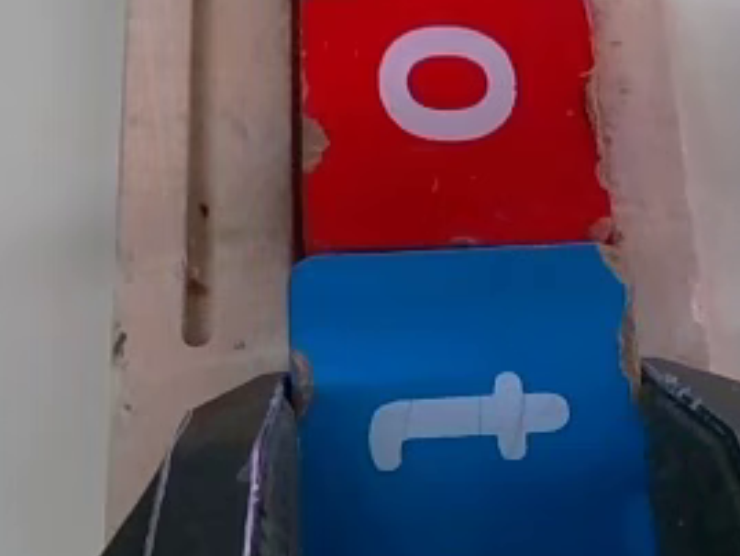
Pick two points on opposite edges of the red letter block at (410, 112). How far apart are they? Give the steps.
Real size ≈ 2.9 cm
Edge pixels: (307, 117), (588, 106)
Apparent size = sqrt((588 - 307)^2 + (117 - 106)^2) = 281 px
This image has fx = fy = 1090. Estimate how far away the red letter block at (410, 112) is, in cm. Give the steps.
Depth = focal length * real size / apparent size = 1090 * 2.9 / 281 = 11.2 cm
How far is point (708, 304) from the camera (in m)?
0.112
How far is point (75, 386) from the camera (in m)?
0.113
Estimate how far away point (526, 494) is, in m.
0.096
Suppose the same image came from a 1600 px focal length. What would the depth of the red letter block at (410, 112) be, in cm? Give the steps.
Depth = focal length * real size / apparent size = 1600 * 2.9 / 281 = 16.5 cm
